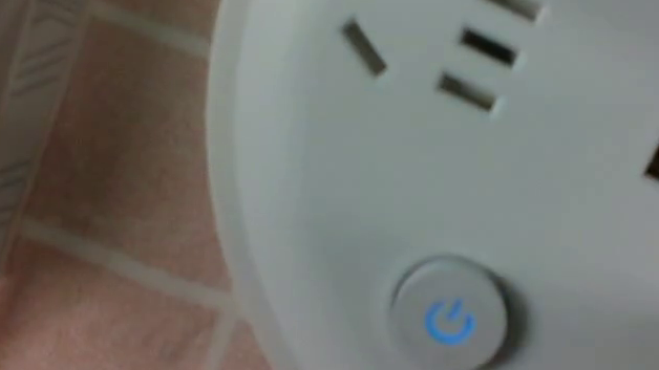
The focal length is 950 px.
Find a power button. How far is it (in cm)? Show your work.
Location: (447, 311)
Opposite edges: (390, 314), (507, 314)
Size in pixels = 507 - 390 = 117 px
Physical size ≈ 1.5 cm
Depth = focal length × physical size / size in pixels = 950 × 1.5 / 117 = 12.2 cm
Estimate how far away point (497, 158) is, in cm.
12.2
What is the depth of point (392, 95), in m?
0.122
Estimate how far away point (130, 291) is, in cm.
16.1
